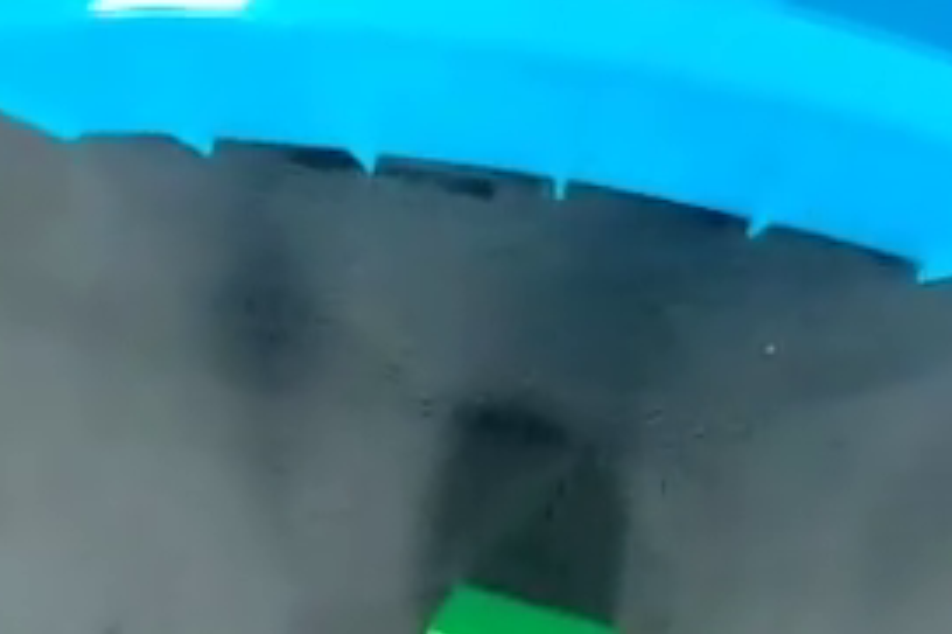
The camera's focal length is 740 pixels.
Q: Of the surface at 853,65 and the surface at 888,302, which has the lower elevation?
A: It's the surface at 888,302.
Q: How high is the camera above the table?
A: It's 12.8 cm up.
